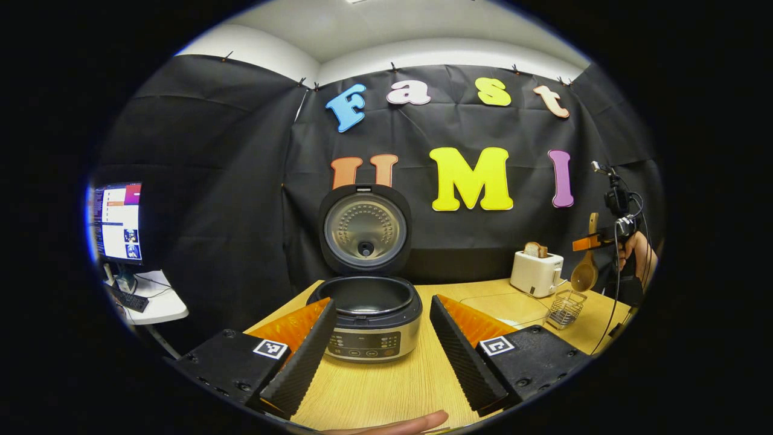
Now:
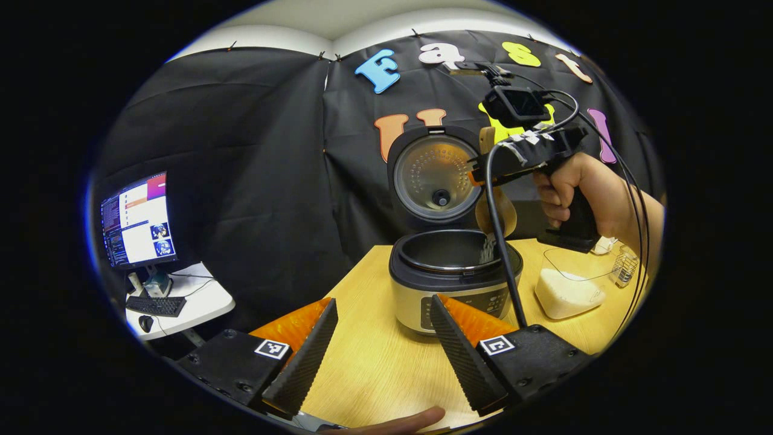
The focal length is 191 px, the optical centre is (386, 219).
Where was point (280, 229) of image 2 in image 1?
[233, 254]
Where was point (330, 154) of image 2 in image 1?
[286, 189]
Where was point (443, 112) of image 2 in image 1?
[395, 158]
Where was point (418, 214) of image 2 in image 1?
[344, 261]
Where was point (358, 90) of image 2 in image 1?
[324, 126]
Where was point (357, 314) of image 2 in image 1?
hidden
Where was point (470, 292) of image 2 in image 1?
[362, 336]
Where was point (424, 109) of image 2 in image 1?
[379, 153]
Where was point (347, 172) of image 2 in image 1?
[299, 207]
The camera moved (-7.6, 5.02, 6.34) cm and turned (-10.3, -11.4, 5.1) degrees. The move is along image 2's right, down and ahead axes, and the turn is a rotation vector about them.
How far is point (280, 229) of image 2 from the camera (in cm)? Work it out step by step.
Match in image 1: (233, 254)
Lens distortion: too large to triangulate
Estimated depth ≈ 70.4 cm
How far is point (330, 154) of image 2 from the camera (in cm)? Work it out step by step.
Match in image 1: (286, 189)
Lens distortion: too large to triangulate
Estimated depth ≈ 82.2 cm
